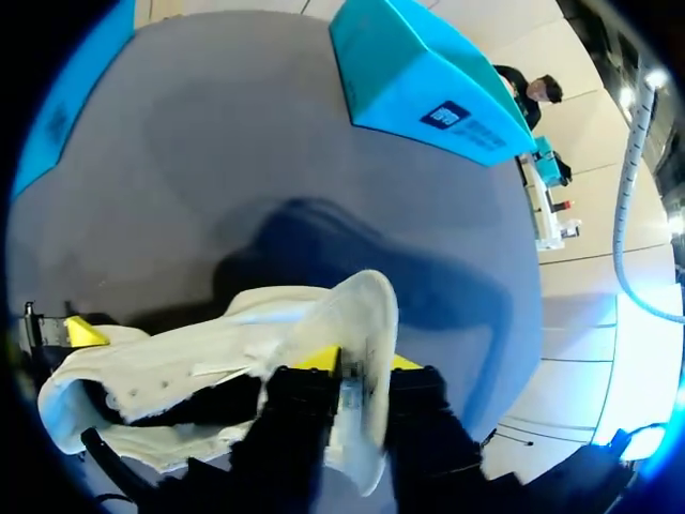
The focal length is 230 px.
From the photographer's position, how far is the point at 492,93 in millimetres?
347

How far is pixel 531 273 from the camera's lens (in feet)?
1.690

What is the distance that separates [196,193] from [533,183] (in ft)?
5.946

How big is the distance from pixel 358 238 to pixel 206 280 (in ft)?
0.499

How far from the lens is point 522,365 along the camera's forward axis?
0.456 m

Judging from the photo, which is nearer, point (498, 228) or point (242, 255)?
point (242, 255)

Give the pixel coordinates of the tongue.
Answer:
(364,311)

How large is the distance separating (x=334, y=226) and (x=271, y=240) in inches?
2.52

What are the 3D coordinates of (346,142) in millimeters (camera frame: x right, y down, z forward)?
(-13, -141, 237)

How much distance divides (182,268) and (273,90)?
0.722 feet

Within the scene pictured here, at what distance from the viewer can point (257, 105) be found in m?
0.186

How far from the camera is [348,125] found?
243 millimetres

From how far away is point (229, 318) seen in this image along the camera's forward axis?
0.135 meters

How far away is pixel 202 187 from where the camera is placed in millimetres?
158

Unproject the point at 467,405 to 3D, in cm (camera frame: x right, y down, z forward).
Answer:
(19.6, 25.3, 30.9)

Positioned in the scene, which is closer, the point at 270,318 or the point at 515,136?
the point at 270,318

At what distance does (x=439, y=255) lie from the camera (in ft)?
0.964

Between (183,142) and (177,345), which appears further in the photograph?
(183,142)
